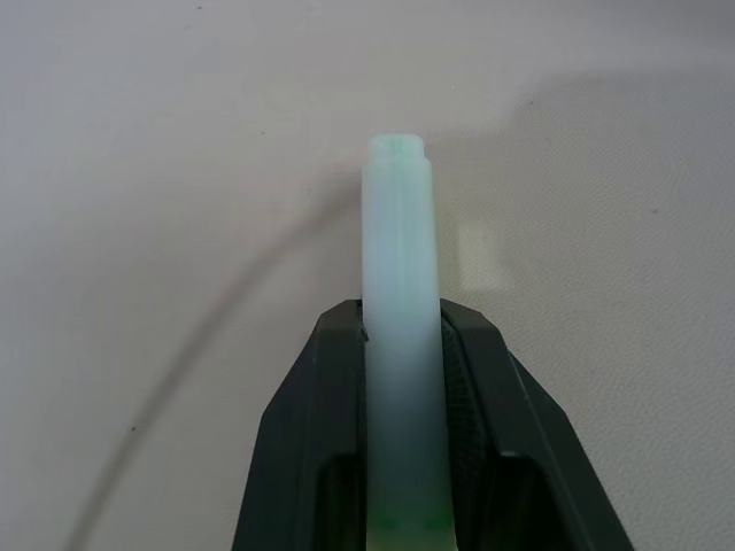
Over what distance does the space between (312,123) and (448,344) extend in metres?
0.078

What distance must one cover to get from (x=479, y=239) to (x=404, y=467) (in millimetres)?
59

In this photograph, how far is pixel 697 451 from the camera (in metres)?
0.087

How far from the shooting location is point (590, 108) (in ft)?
0.386

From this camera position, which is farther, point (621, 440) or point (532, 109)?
point (532, 109)

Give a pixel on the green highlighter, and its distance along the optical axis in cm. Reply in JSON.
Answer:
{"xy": [401, 288], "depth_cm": 8.4}

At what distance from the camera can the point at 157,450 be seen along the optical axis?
0.323 feet

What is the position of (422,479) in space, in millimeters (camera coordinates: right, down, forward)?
(9, 32, 72)

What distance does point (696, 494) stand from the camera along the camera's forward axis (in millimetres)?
85

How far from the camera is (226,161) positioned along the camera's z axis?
12.7 centimetres

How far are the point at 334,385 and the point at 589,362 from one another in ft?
0.203

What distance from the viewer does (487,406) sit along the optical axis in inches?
2.41

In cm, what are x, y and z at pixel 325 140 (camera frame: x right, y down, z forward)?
(-1.1, -3.7, 12.3)

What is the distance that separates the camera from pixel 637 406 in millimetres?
92

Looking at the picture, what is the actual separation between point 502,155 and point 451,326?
0.059m

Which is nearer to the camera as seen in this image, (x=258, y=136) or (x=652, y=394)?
(x=652, y=394)

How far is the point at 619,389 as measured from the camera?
0.309 ft
